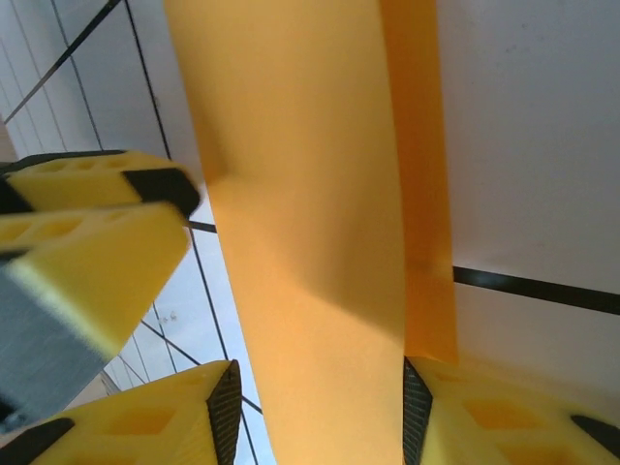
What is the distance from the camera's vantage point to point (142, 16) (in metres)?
0.15

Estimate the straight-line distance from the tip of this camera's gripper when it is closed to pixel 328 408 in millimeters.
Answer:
61

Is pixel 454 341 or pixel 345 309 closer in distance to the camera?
pixel 454 341

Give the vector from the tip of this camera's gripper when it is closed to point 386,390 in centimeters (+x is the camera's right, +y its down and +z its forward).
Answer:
(2.1, 1.3, 2.4)

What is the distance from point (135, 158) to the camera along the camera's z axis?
0.14 meters

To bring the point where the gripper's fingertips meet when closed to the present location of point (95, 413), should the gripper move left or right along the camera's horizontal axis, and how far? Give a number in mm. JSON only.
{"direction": "left", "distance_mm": 39}

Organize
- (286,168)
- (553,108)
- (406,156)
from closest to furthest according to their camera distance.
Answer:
(553,108) < (406,156) < (286,168)

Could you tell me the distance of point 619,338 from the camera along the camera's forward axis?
6.7 cm

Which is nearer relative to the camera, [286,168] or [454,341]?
[454,341]

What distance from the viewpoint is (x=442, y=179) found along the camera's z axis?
81mm

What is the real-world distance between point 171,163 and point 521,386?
12.3 centimetres

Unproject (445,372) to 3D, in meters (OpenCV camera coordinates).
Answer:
(0.028, 0.028, 0.079)

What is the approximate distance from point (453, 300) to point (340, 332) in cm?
4.5

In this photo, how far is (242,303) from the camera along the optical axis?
0.17m

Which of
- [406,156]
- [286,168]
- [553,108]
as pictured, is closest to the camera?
[553,108]

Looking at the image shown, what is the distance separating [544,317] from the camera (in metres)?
0.07

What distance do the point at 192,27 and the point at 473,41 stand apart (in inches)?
3.83

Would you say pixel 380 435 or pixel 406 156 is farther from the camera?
pixel 380 435

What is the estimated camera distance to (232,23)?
0.11 meters

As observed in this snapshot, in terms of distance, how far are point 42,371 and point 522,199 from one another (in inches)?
4.77

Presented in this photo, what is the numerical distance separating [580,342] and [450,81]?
5.5 centimetres

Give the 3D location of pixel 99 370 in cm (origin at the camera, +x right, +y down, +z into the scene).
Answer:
(-5.7, 3.6, 10.2)

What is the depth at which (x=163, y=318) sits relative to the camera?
272 millimetres

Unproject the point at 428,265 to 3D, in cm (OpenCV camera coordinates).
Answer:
(2.8, 0.7, 9.1)

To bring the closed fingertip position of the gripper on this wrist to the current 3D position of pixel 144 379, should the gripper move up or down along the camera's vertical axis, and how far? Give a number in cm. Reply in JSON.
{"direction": "down", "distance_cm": 11.8}

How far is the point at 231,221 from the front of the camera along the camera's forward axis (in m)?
0.15

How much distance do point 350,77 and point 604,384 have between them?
0.267ft
